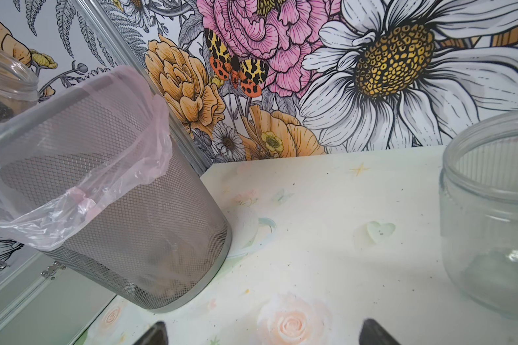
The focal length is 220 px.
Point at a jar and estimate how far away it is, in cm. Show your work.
Pixel: (513, 164)
Edges: (512, 112), (512, 316)
Apparent size = 316 − 112 = 204 px
Physical size ≈ 14.9 cm
Distance = focal length × physical size ÷ apparent size = 220 × 14.9 ÷ 204 = 16.1 cm
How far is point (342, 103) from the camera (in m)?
0.392
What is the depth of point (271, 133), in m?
0.535
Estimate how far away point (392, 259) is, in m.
0.253
